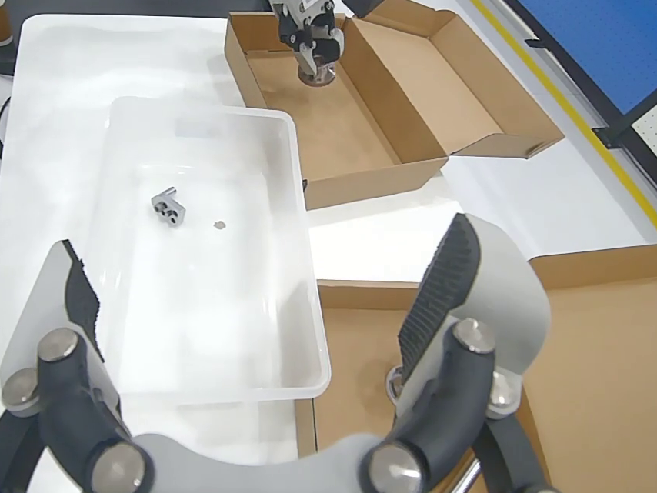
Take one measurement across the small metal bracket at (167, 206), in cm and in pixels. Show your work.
True span ≈ 4.5 cm
Edge pixels: (161, 192), (177, 226)
Span in the image = √((177 − 161)² + (226 − 192)²) = 38 px
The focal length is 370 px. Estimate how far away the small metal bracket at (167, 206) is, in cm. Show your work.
Depth = focal length × true span / span in the image = 370 × 4.5 / 38 = 43.8 cm
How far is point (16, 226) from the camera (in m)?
0.375
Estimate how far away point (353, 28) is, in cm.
60.4
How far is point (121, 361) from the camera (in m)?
0.336
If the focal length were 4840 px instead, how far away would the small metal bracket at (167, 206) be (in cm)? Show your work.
Depth = focal length × true span / span in the image = 4840 × 4.5 / 38 = 573.2 cm
